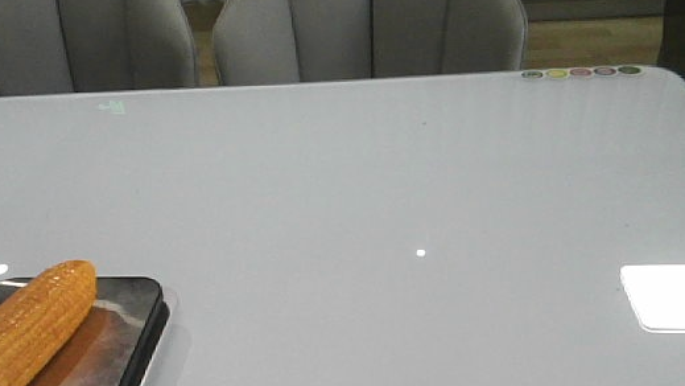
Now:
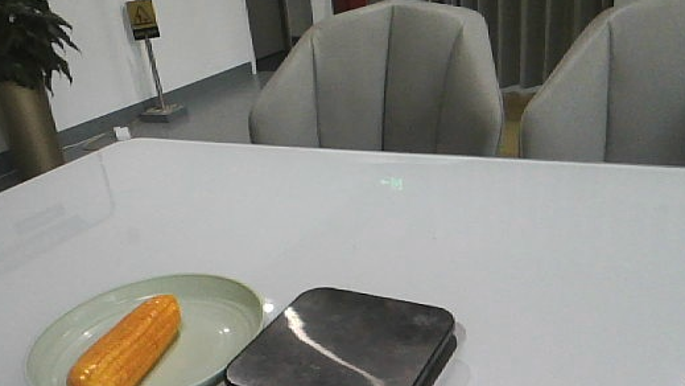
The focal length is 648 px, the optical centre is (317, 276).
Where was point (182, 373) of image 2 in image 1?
out of view
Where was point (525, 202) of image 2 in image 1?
[225, 135]
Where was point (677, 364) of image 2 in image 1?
[373, 281]
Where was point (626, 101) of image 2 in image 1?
[306, 13]
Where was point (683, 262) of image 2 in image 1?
[369, 177]
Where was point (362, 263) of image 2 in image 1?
[58, 234]
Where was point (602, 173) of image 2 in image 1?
[293, 94]
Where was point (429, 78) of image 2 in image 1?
[107, 1]
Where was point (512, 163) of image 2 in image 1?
[208, 92]
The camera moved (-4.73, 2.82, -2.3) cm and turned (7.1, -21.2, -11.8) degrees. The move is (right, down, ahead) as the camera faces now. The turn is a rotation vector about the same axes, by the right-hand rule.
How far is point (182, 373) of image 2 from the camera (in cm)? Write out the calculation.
In image 1: out of view, so can't triangulate
Depth ≈ 52.5 cm
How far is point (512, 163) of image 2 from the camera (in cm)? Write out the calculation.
In image 1: (208, 92)
Lens distortion: small
Corrected for the turn = (208, 92) rotated by (-7.1, 21.2, 11.8) degrees = (481, 181)
Shift in x = 481 - 512 = -31 px
Pixels from centre = 481 - 317 = 164 px
Depth = (focal length × move right - pixels from centre × move ahead) / shift = (648 × (-4.73) - 164 × (-2.3)) / (-31) = (-3065.04 - (-377.2)) / (-31) = -2687.84 / (-31) = 86.7 cm
